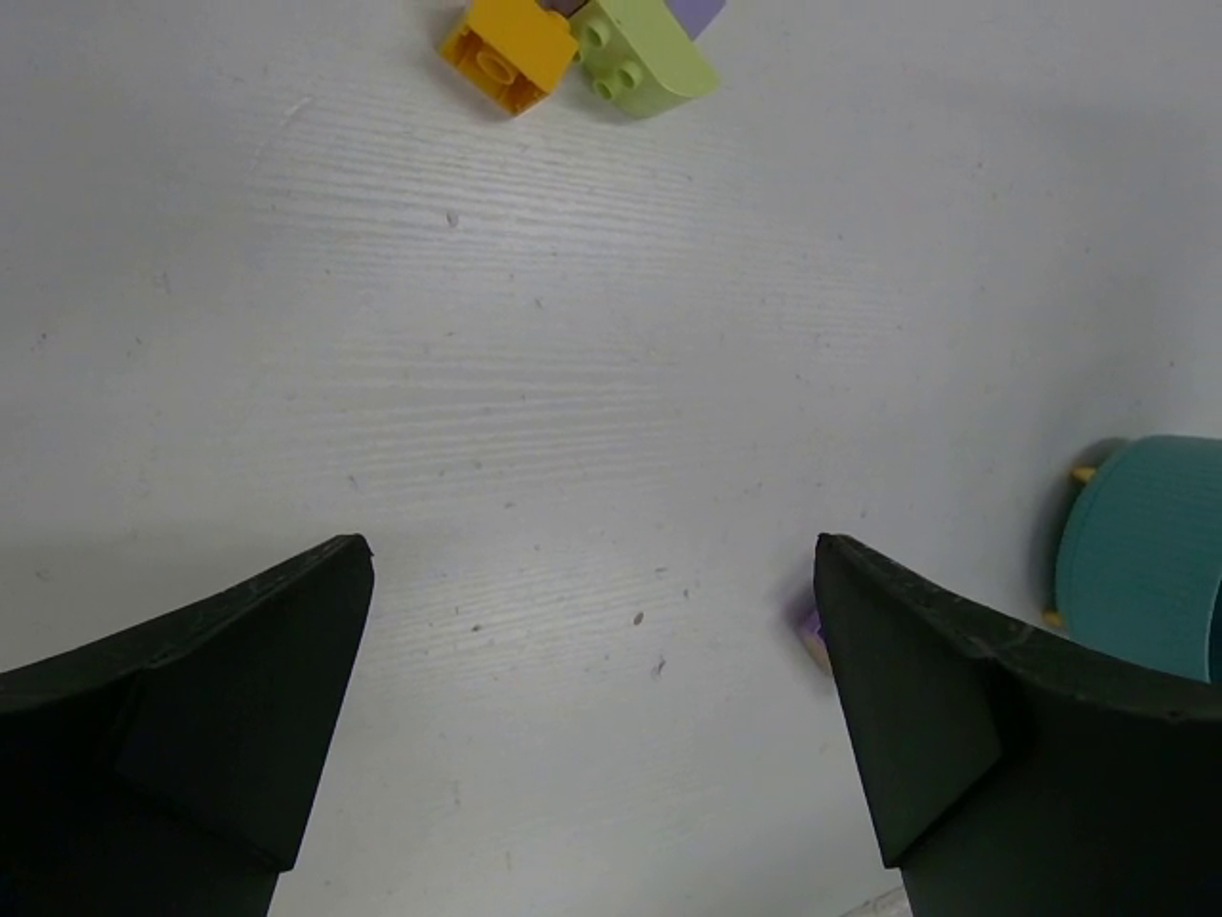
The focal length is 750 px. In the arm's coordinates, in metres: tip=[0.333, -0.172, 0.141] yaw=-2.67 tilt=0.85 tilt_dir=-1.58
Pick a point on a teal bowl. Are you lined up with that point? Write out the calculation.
Teal bowl: pixel (1138, 558)
Going straight down, the gripper lands at: (431, 464)
Error right in the picture ≈ 0.350 m
Error up in the picture ≈ -0.069 m
Picture right, in the arm's axes = (cos(yaw), sin(yaw)) = (cos(-2.67), sin(-2.67)) = (-0.891, -0.454)
Picture up, in the arm's axes = (-sin(yaw), cos(yaw)) = (0.454, -0.891)
Move = error right × picture right + error up × picture up = 0.350 × (-0.891, -0.454) + (-0.069) × (0.454, -0.891) = (-0.343, -0.097) m
Goal = tip + move = (0.333, -0.172) + (-0.343, -0.097) = (-0.010, -0.269) m
Distance to move = √((-0.343)² + (-0.097)²) = 0.356 m
Lined up (within 0.02 m)? 0.356 ≥ 0.02, so no
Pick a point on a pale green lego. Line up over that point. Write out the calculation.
Pale green lego: pixel (638, 56)
Going straight down, the gripper lands at: (431, 464)
Error right in the picture ≈ 0.063 m
Error up in the picture ≈ 0.133 m
Picture right, in the arm's axes = (cos(yaw), sin(yaw)) = (cos(-2.67), sin(-2.67)) = (-0.891, -0.454)
Picture up, in the arm's axes = (-sin(yaw), cos(yaw)) = (0.454, -0.891)
Move = error right × picture right + error up × picture up = 0.063 × (-0.891, -0.454) + 0.133 × (0.454, -0.891) = (0.004, -0.147) m
Goal = tip + move = (0.333, -0.172) + (0.004, -0.147) = (0.337, -0.319) m
Distance to move = √(0.004² + (-0.147)²) = 0.147 m
Lined up before the move (within 0.02 m)? 0.147 ≥ 0.02, so no
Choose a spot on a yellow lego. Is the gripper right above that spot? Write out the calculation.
Yellow lego: pixel (510, 46)
Going straight down, the gripper lands at: (431, 464)
Error right in the picture ≈ 0.021 m
Error up in the picture ≈ 0.129 m
Picture right, in the arm's axes = (cos(yaw), sin(yaw)) = (cos(-2.67), sin(-2.67)) = (-0.891, -0.454)
Picture up, in the arm's axes = (-sin(yaw), cos(yaw)) = (0.454, -0.891)
Move = error right × picture right + error up × picture up = 0.021 × (-0.891, -0.454) + 0.129 × (0.454, -0.891) = (0.040, -0.124) m
Goal = tip + move = (0.333, -0.172) + (0.040, -0.124) = (0.373, -0.296) m
Distance to move = √(0.040² + (-0.124)²) = 0.130 m
Lined up (within 0.02 m)? 0.130 ≥ 0.02, so no
